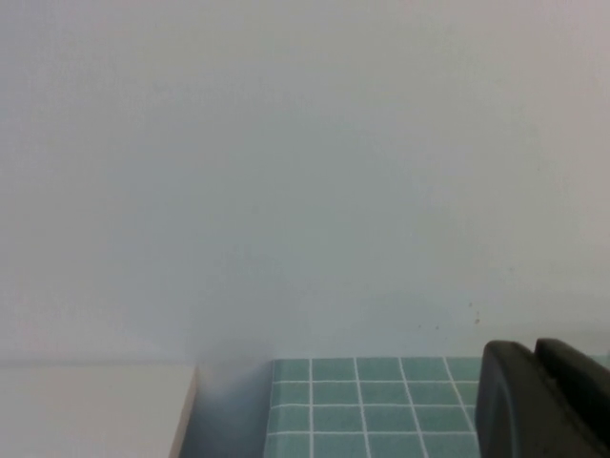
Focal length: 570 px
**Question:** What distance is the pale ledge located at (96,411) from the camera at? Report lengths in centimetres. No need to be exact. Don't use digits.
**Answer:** fifty-eight centimetres

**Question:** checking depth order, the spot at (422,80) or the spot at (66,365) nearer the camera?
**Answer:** the spot at (422,80)

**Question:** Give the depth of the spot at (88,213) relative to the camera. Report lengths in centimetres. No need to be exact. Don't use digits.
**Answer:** fifty-nine centimetres

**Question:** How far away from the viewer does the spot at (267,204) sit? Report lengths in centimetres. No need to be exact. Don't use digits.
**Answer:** fifty-nine centimetres

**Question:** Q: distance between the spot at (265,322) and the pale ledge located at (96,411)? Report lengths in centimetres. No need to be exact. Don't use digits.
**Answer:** nineteen centimetres

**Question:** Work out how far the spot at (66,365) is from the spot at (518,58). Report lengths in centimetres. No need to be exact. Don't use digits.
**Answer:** fifty-eight centimetres

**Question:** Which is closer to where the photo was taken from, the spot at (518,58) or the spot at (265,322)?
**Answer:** the spot at (518,58)

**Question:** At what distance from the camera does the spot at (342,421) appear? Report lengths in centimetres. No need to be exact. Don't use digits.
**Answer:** fifty-six centimetres

